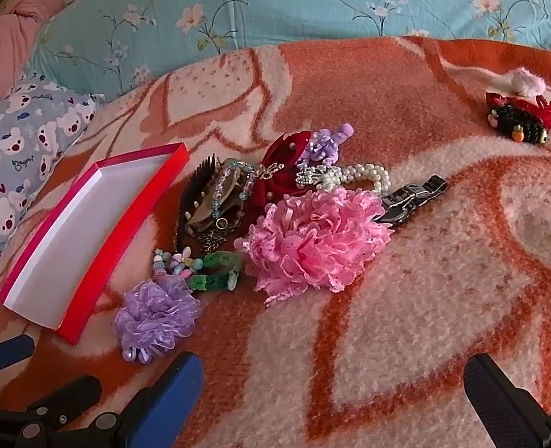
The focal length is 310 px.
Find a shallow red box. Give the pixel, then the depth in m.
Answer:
[132, 230], 0.326 m

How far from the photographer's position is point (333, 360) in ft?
0.495

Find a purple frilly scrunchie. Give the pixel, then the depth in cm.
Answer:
[155, 313], 21.8 cm

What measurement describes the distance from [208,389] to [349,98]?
398 millimetres

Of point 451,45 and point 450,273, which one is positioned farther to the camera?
point 451,45

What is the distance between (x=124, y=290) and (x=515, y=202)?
0.364 m

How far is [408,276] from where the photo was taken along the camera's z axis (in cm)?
17.7

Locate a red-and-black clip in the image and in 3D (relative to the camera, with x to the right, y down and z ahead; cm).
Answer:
[525,118], at (26.6, -13.0, 25.2)

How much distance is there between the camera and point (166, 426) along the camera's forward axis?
7.6cm

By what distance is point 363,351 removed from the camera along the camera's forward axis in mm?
149

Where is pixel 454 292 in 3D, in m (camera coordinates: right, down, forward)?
(0.102, 0.037, 0.155)

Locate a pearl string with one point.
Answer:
(355, 174)

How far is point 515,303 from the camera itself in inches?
5.19

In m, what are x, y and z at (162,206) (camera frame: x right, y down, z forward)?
(-0.137, -0.023, 0.365)

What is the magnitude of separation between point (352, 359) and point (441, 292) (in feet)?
0.214

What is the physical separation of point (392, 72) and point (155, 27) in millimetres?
494

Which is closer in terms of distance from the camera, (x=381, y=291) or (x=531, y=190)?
(x=381, y=291)

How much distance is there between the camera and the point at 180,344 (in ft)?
0.666

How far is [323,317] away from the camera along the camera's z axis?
175mm

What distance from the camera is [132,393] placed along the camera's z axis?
197mm

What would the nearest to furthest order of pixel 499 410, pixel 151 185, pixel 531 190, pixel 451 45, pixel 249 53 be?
pixel 499 410, pixel 531 190, pixel 151 185, pixel 451 45, pixel 249 53

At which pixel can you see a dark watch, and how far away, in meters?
(415,203), 0.232 meters
